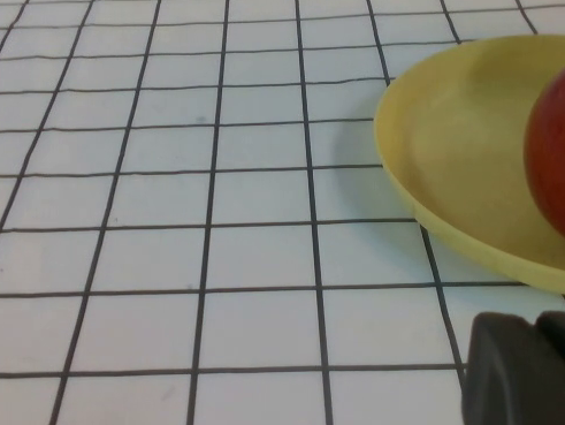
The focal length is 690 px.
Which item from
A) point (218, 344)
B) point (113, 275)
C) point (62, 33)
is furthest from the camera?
point (62, 33)

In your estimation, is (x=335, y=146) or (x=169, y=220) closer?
(x=169, y=220)

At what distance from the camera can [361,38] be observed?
1.417 feet

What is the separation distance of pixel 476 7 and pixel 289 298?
0.899 ft

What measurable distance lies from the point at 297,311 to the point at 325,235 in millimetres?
44

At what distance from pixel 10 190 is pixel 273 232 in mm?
131

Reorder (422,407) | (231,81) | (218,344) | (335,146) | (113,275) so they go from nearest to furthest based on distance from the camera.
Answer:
(422,407)
(218,344)
(113,275)
(335,146)
(231,81)

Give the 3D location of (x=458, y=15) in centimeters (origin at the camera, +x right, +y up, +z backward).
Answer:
(11.1, 12.5, -44.9)

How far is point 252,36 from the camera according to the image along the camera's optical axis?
0.440 m

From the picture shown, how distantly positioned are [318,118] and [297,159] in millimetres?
38

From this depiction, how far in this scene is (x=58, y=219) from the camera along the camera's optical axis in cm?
31.6

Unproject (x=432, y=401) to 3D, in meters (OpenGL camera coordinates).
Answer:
(0.051, -0.064, -0.239)

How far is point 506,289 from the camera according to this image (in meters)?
0.275

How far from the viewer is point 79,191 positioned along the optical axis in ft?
1.083

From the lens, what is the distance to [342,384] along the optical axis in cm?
24.5

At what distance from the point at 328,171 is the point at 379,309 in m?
0.088

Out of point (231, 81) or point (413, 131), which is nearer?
point (413, 131)

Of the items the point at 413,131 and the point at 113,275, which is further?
the point at 413,131

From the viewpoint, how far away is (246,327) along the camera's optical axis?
26.5cm

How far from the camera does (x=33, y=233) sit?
0.309 meters

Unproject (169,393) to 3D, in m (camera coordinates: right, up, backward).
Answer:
(-0.040, -0.064, -0.245)

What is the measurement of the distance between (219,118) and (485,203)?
0.146m

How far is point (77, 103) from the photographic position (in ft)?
1.278
